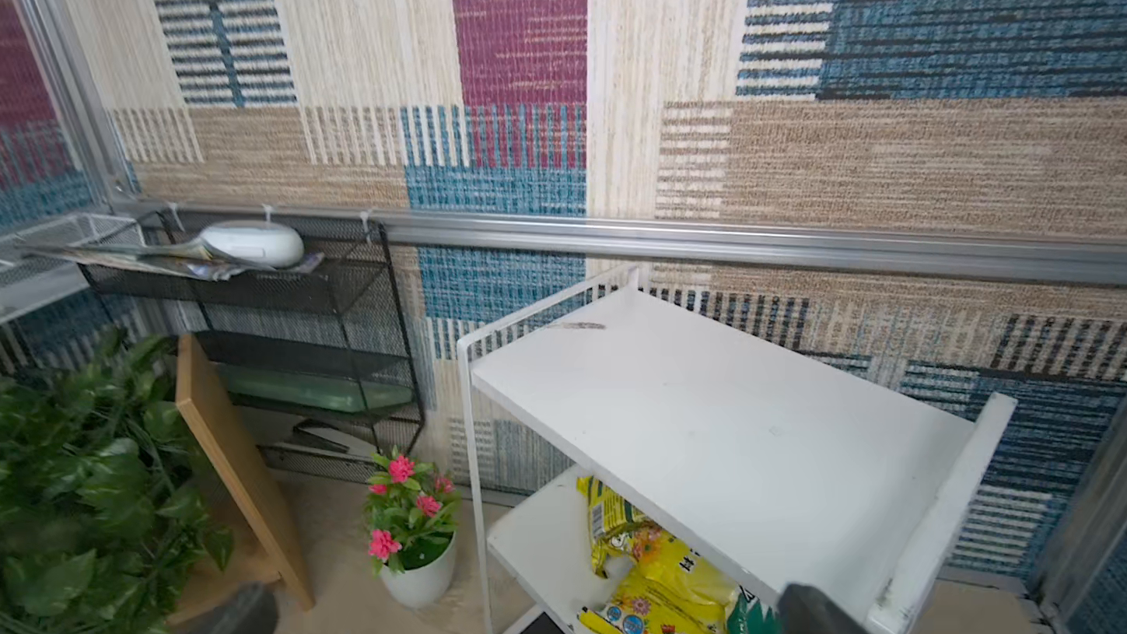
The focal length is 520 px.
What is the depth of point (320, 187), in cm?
65.5
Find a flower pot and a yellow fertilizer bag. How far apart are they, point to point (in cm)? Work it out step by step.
Flower pot: at (419, 586), depth: about 60.5 cm
Yellow fertilizer bag: at (652, 625), depth: about 38.4 cm
Offset in the image plane: about 23.0 cm
Depth offset = 60.5 - 38.4 = 22.1 cm
Straight-line distance = sqrt(offset in the image plane^2 + depth offset^2) = sqrt(23.0^2 + 22.1^2) = 31.9 cm
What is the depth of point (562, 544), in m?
0.484
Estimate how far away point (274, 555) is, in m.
0.580
